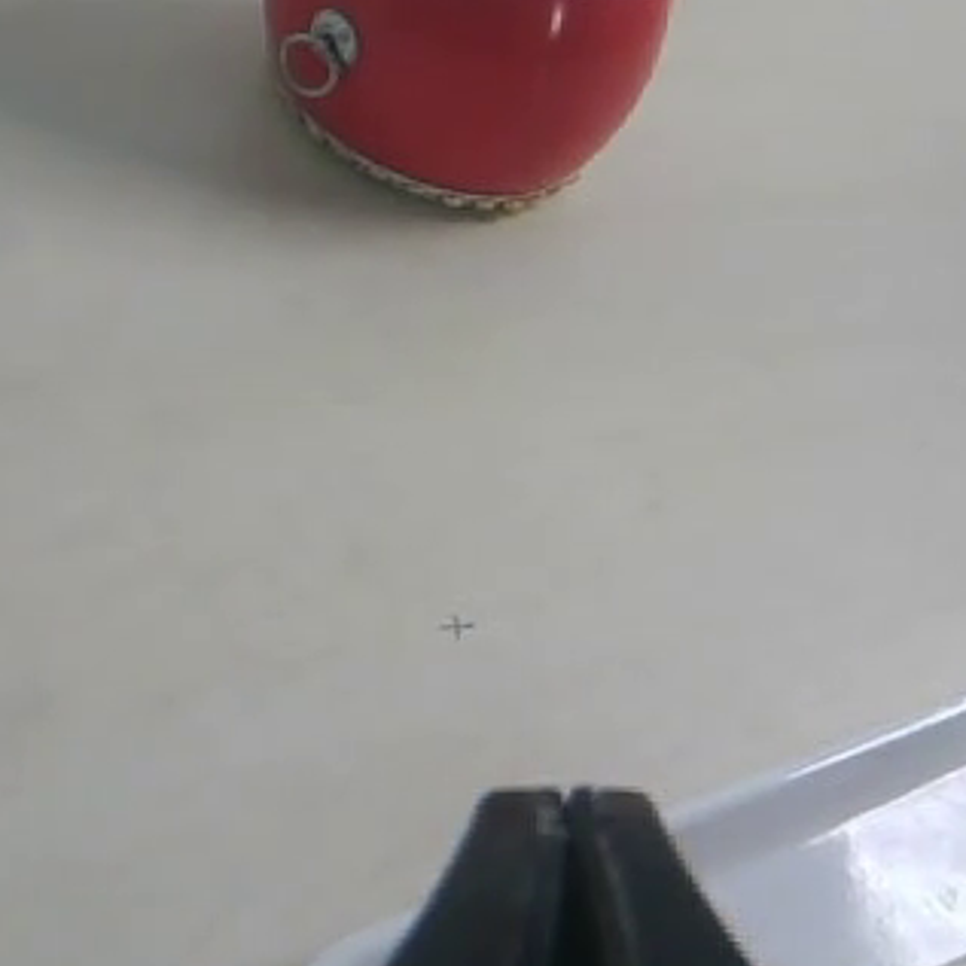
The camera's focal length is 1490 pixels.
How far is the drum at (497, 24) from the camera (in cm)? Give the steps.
Actual size: about 12.8 cm
Edges: (269, 24), (665, 24)
Size in the image = 665 - 269 = 396 px
Depth = focal length * actual size / size in the image = 1490 * 12.8 / 396 = 48.2 cm
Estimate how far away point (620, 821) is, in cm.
10.9
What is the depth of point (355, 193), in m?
0.507
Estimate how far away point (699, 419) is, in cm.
49.2
